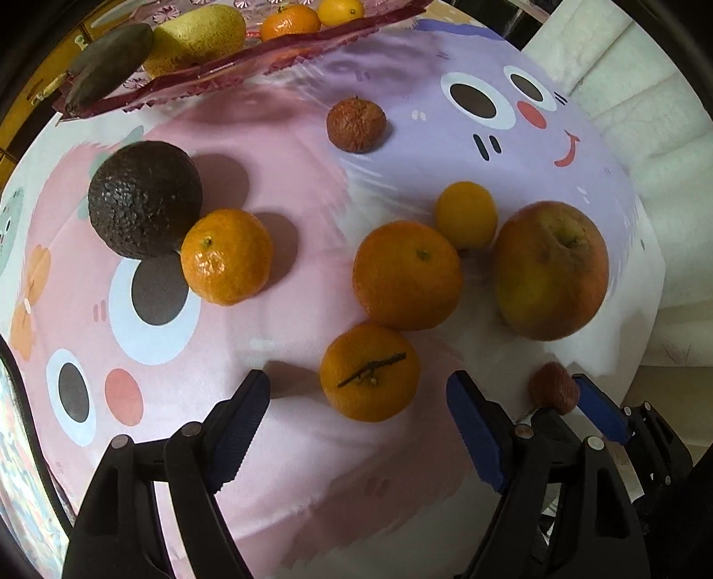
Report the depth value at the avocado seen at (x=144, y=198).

Approximately 3.2 inches.

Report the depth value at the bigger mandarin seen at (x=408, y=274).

Approximately 3.8 inches.

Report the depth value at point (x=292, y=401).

Approximately 4.6 inches.

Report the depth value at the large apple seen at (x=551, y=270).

Approximately 3.5 inches.

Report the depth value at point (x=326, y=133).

Approximately 5.5 inches.

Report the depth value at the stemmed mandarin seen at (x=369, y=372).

Approximately 3.6 inches.

